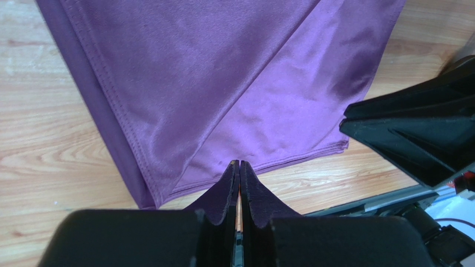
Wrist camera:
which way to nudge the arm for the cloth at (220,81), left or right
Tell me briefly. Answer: Left, that's it.
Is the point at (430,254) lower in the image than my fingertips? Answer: Yes.
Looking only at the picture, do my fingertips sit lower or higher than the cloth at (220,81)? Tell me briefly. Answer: The fingertips are lower in the picture.
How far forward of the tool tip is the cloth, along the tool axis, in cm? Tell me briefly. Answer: The cloth: 6.8 cm.
